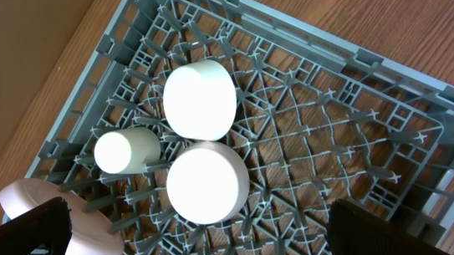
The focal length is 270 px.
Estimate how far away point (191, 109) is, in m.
0.37
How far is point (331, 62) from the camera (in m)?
0.37
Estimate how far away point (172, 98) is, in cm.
38.5
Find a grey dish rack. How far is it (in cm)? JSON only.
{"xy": [348, 131], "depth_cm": 39.1}
